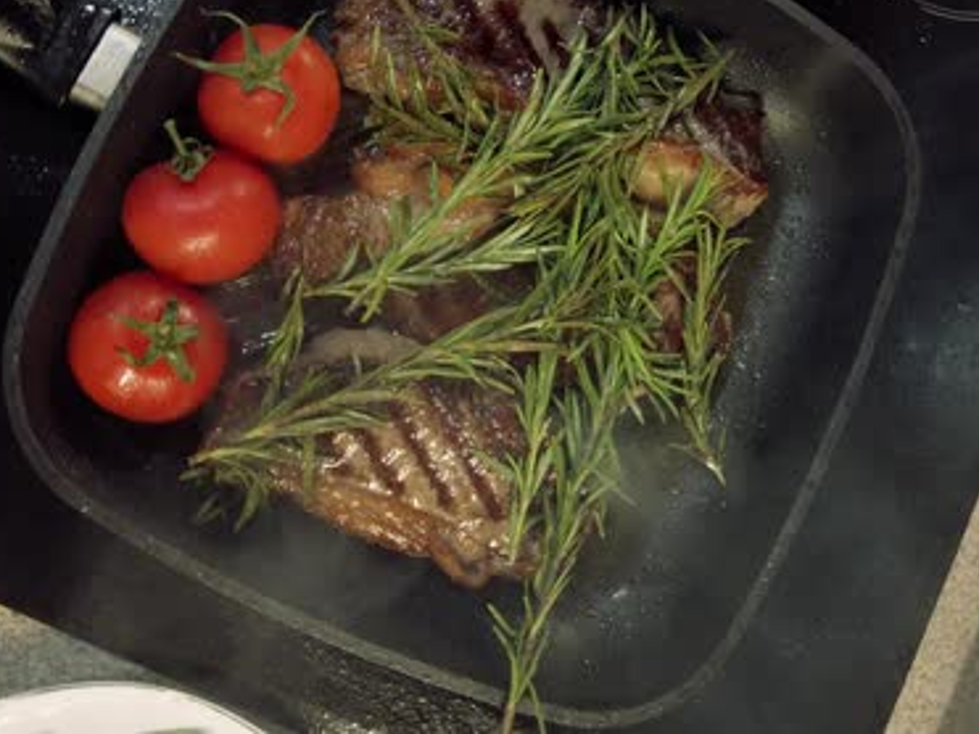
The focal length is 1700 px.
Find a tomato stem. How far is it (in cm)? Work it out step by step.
Location: (257, 64)
Opposite edges: (178, 54), (294, 91)
Size in the image = √((294 - 178)² + (91 - 54)²) = 122 px
Actual size ≈ 4.3 cm
Depth = focal length · actual size / size in the image = 1700 · 4.3 / 122 = 59.9 cm
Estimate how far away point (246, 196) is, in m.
0.631
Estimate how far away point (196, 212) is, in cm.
61.6
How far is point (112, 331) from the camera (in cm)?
61.5
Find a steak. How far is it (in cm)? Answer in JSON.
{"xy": [521, 46], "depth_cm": 65.2}
